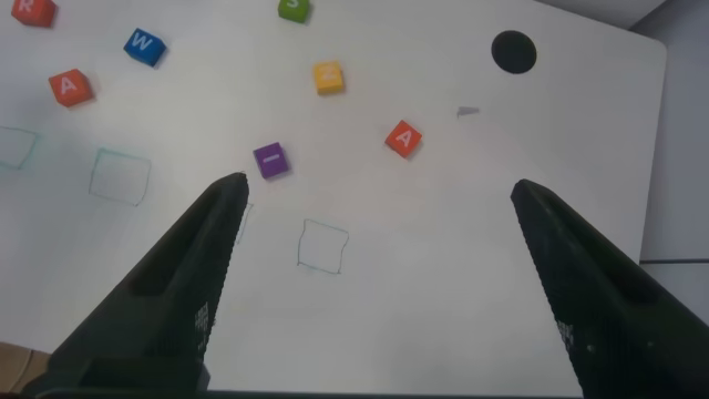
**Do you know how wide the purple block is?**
2.9 cm.

